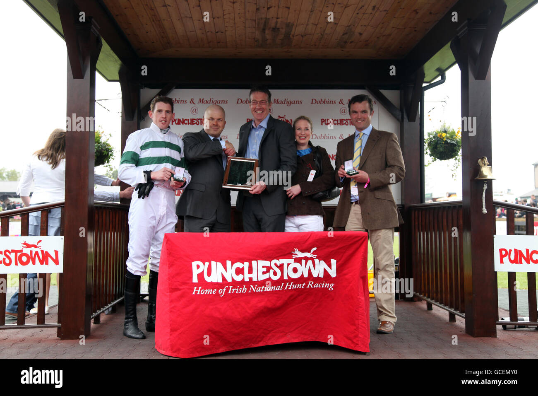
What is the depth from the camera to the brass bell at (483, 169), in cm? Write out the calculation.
Edges: (484, 156), (484, 180)
Actual size across the view ≈ 21.8 cm
Apparent size = 180 − 156 = 24 px
Focal length ≈ 400 px
Depth = focal length × actual size ÷ apparent size = 400 × 21.8 ÷ 24 = 363.3 cm
